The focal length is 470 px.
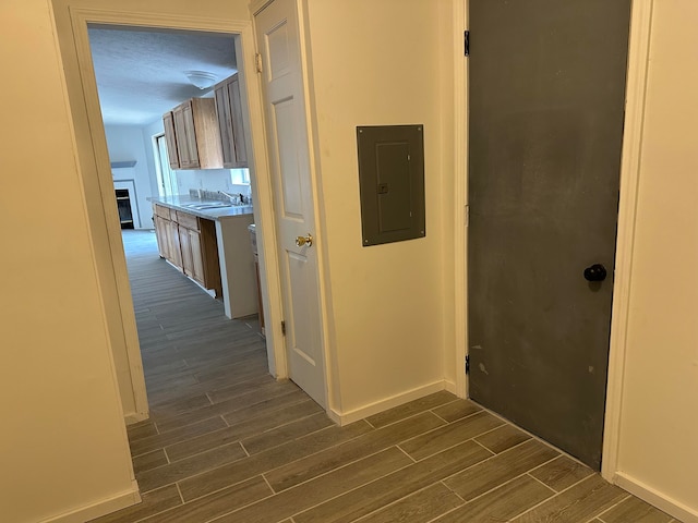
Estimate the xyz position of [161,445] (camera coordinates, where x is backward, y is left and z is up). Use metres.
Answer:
(-2.40, 0.95, -0.93)

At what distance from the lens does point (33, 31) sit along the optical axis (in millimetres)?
1585

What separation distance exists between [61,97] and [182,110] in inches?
187

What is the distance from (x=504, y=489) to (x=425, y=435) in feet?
1.60

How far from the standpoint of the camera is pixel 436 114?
2.46 meters

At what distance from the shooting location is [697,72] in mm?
1470

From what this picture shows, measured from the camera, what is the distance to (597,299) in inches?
73.6

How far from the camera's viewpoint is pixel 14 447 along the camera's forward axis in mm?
1735

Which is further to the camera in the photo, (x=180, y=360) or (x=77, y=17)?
(x=180, y=360)

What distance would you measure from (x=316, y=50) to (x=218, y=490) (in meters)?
1.96

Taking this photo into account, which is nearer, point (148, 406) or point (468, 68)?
point (468, 68)

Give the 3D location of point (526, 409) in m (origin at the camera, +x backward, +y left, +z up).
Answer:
(-2.29, -0.85, -0.71)

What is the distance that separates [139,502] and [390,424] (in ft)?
3.97

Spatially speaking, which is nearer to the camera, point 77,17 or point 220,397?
point 77,17

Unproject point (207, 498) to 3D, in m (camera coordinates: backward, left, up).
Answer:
(-2.00, 0.59, -1.00)

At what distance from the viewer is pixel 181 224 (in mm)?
5594

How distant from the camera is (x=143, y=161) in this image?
10.6m

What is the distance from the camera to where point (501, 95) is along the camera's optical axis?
2113mm

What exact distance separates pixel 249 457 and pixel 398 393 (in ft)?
2.83

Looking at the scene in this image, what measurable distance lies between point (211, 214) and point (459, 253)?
8.96ft

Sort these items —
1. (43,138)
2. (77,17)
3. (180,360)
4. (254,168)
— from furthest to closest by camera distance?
1. (180,360)
2. (254,168)
3. (77,17)
4. (43,138)

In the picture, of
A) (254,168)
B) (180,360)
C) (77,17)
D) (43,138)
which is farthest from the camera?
(180,360)

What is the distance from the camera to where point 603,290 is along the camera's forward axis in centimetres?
184
